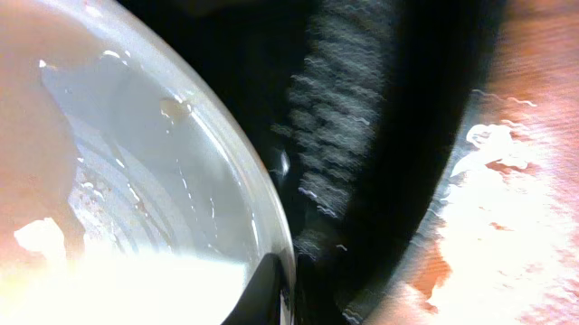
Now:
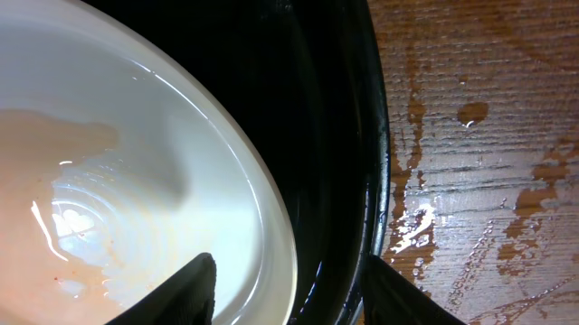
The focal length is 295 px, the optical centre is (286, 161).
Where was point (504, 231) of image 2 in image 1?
out of view
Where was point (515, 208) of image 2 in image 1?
out of view
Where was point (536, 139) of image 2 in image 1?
out of view
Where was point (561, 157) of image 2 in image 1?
out of view
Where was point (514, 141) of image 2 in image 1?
out of view
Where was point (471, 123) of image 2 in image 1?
out of view
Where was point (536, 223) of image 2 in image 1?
out of view
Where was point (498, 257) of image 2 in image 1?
out of view
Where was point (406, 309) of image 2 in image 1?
on the gripper
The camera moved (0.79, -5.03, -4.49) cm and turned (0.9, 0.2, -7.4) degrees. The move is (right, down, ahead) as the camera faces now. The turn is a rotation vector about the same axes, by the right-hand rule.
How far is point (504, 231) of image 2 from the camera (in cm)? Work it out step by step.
In image 1: out of view, so can't triangulate
Depth ≈ 12.6 cm
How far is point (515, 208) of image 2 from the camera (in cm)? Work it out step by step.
In image 1: out of view, so can't triangulate
Depth ≈ 12.1 cm
